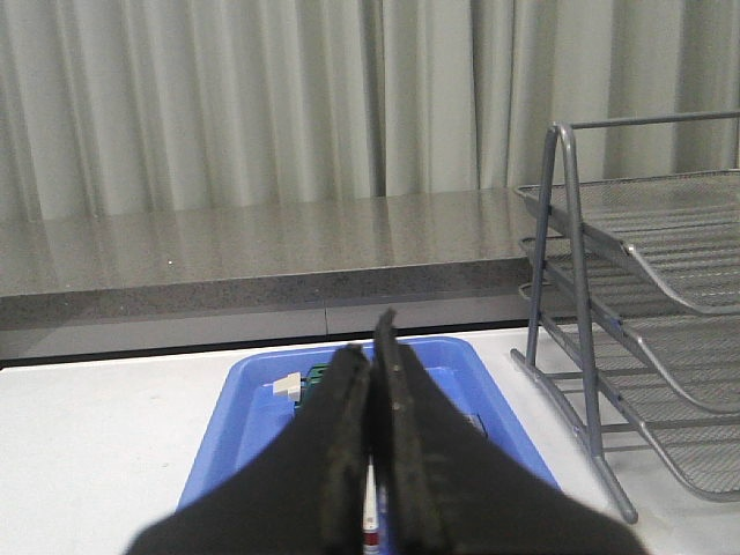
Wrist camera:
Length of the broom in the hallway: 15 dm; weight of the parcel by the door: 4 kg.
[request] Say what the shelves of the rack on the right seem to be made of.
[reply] They seem to be made of metal wire mesh.
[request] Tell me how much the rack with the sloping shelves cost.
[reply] I can't tell what the rack cost from a photo.
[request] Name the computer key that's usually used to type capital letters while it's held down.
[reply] The Shift key
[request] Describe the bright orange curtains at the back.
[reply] The curtains at the back aren't orange; they're a pale grey and hang in vertical folds.
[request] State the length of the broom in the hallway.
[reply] 15 dm
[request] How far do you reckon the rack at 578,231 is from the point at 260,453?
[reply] ~40.8 cm
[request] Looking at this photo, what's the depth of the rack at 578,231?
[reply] ~44.4 cm
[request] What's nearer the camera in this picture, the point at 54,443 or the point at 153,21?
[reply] the point at 54,443
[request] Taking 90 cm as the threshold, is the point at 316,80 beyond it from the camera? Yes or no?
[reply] yes
